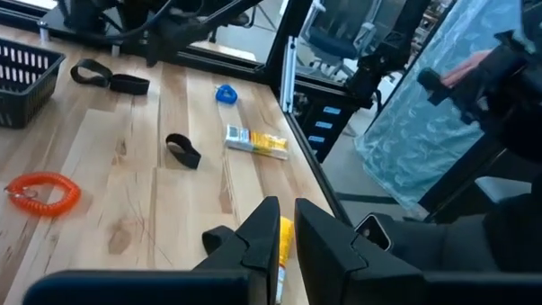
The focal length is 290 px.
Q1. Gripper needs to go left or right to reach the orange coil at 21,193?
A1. left

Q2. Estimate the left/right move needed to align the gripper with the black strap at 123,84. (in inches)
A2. 8.4 inches left

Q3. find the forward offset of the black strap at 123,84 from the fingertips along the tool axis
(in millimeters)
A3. 347 millimeters

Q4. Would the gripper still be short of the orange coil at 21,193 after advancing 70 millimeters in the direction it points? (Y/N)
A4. Y

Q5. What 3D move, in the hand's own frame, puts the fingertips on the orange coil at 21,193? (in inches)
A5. 8.7 inches left; 2.2 inches down; 5.3 inches forward

